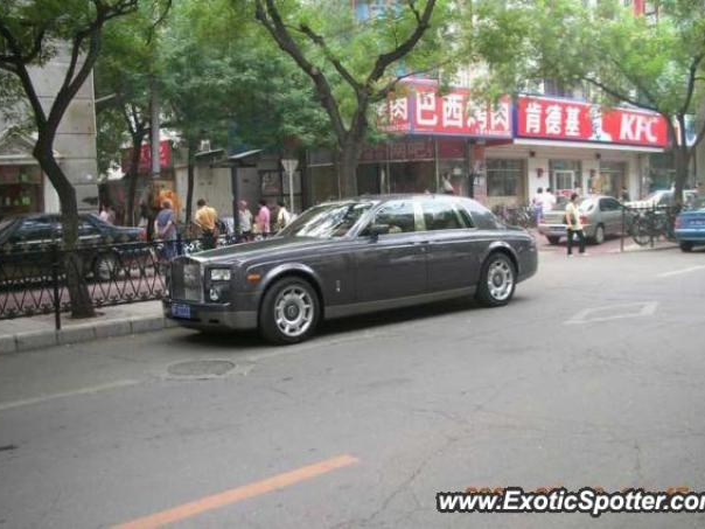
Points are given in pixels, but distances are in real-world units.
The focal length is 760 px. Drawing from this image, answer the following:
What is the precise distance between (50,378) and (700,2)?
18449mm

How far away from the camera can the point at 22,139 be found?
17.9 m

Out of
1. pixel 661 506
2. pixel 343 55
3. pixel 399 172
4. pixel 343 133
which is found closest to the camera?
pixel 661 506

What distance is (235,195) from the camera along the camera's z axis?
15.5 m

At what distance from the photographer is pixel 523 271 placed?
36.6 feet

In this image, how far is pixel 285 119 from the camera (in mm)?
22813

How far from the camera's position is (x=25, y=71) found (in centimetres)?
1057

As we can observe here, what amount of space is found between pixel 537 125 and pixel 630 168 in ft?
36.4

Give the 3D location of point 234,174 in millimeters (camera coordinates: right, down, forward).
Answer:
(-2302, -1747, 14846)

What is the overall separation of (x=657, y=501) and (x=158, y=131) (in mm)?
19386

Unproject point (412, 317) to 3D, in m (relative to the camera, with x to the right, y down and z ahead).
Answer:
(0.80, 0.70, 10.19)

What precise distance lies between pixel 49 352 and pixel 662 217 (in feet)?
58.2

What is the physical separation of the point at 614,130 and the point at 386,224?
25550mm

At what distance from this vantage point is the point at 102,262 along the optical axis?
1093cm

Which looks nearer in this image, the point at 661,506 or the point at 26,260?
the point at 661,506

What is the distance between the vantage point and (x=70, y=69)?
1080cm

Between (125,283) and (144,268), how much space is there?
1.15 feet

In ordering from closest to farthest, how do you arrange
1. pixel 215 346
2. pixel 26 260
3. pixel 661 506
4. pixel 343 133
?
pixel 661 506 → pixel 215 346 → pixel 26 260 → pixel 343 133

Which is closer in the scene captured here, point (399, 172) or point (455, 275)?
point (455, 275)

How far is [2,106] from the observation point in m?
14.7

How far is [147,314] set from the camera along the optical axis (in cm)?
1051

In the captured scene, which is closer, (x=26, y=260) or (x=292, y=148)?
(x=26, y=260)

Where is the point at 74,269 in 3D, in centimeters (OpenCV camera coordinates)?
(-380, 6, 1044)
